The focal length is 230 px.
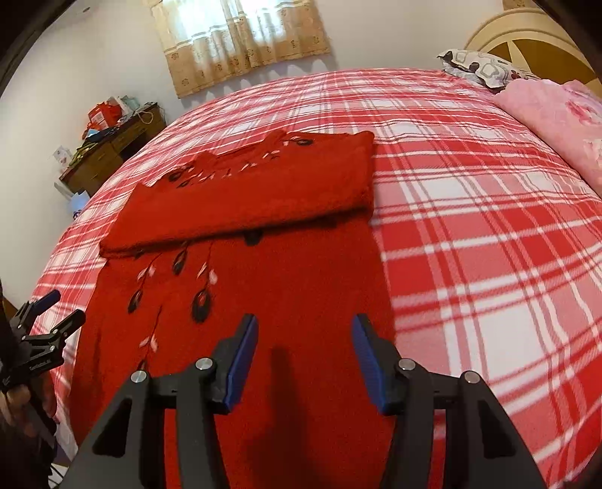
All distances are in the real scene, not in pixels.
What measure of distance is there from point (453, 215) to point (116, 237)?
40.7 cm

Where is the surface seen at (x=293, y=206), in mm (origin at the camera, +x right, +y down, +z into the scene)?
(-9, -46, 197)

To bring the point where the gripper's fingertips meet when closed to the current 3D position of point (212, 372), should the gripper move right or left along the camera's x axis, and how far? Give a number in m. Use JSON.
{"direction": "left", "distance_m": 0.033}

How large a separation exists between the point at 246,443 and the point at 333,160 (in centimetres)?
27.3

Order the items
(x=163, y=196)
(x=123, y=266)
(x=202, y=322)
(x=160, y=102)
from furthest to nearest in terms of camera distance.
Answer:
(x=160, y=102)
(x=163, y=196)
(x=123, y=266)
(x=202, y=322)

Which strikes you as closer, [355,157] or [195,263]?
[195,263]

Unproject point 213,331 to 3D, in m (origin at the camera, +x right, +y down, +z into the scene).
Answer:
(-0.064, 0.052, 0.151)

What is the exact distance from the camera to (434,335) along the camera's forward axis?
113 millimetres

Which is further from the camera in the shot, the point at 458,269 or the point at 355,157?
the point at 355,157

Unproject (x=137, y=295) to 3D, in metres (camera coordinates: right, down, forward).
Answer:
(-0.174, 0.038, 0.194)

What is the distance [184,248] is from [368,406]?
0.213 m

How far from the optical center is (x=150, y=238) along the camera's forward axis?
8.87 inches

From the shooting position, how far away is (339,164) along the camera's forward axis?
235mm

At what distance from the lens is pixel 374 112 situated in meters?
0.364

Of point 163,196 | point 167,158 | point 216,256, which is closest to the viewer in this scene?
point 216,256

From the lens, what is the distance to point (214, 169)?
337 mm

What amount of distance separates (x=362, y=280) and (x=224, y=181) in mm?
219

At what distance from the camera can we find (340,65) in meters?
1.452

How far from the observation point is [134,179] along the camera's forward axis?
1.580 ft

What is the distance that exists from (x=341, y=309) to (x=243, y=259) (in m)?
0.093

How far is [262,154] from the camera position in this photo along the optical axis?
32.0cm

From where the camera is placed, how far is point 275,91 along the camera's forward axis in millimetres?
715

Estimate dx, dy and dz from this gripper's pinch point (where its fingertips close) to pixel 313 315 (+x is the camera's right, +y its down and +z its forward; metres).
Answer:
(0.006, -0.001, 0.011)

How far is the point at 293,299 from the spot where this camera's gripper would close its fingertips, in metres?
0.026

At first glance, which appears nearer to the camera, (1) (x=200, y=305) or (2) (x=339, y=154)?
(1) (x=200, y=305)

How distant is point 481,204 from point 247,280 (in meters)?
0.224

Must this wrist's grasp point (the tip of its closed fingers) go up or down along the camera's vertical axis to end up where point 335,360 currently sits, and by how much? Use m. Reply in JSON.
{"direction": "down", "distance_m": 0.020}
